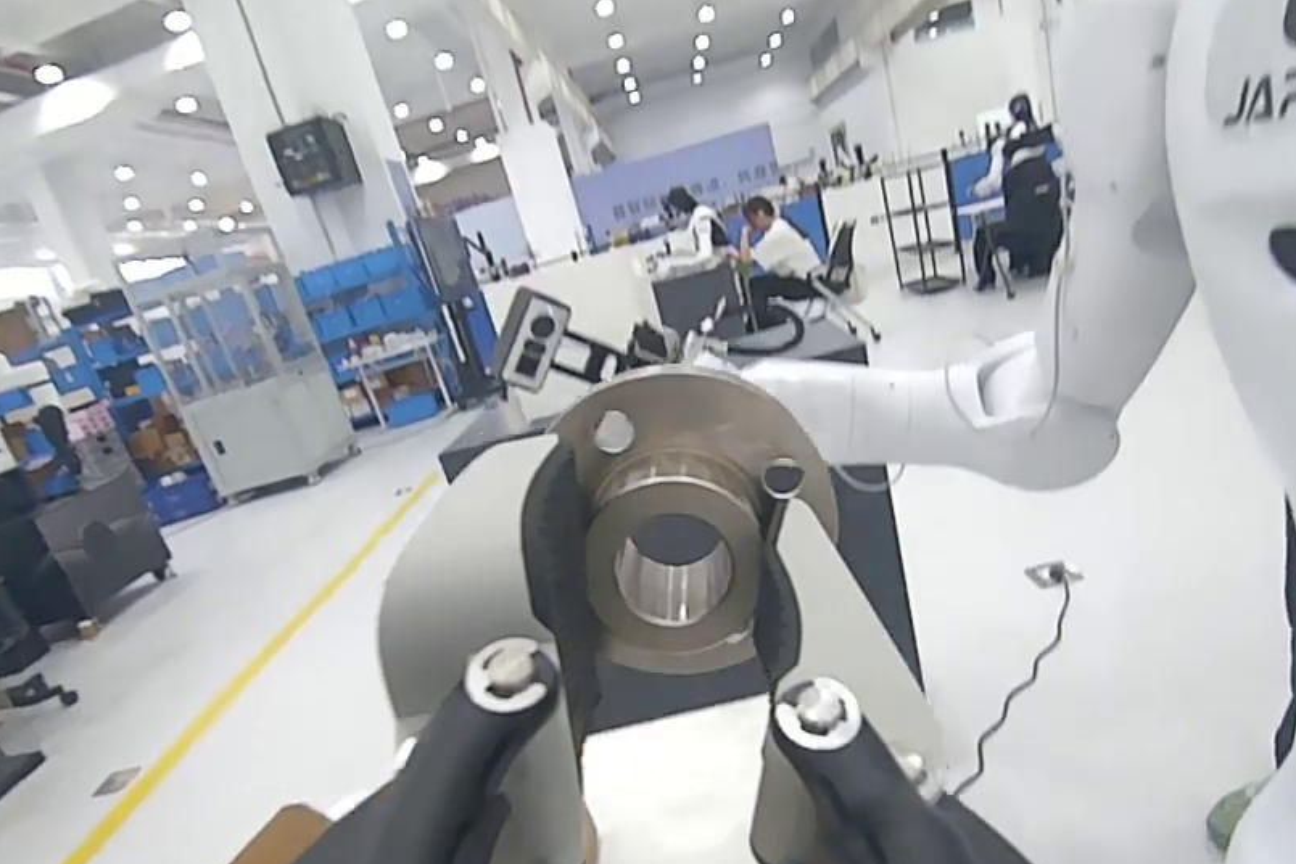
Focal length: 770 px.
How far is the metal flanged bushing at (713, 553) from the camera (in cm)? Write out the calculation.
True span ≈ 5.2 cm
Opposite edges: (677, 367), (734, 662)
Span in the image = √((734 − 677)² + (662 − 367)²) = 300 px
Distance = focal length × true span ÷ span in the image = 770 × 5.2 ÷ 300 = 13.3 cm
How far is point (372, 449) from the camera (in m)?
6.072
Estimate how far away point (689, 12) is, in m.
6.852
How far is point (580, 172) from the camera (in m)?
6.812
